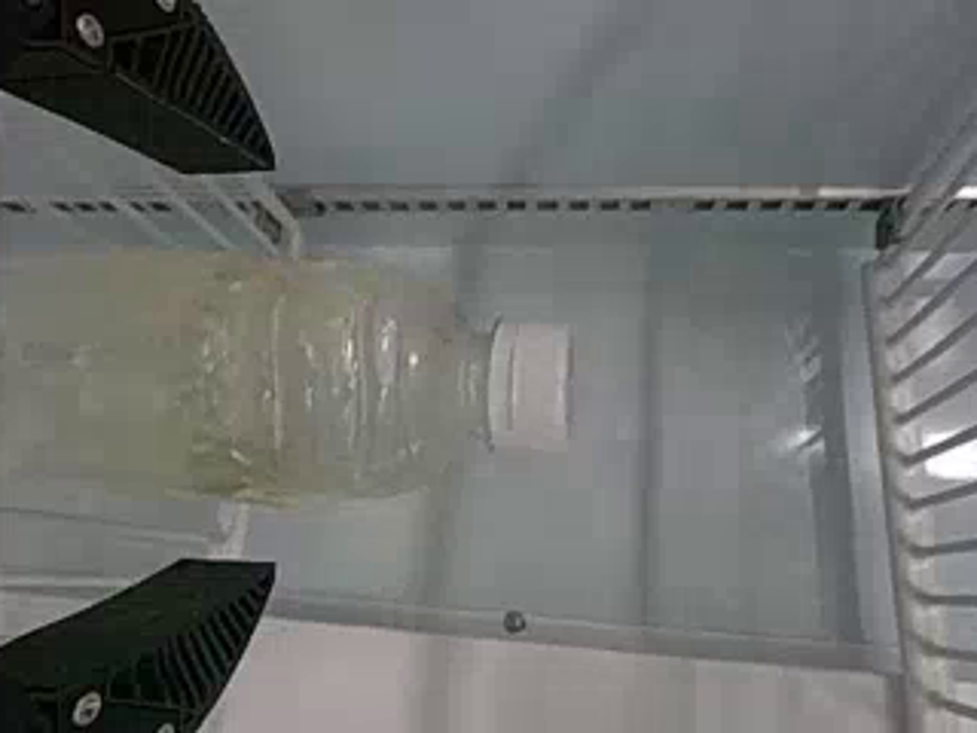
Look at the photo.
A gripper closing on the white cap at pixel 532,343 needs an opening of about 17 mm.
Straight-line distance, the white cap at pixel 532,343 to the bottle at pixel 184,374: 74 mm.
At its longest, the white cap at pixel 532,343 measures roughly 28 mm.
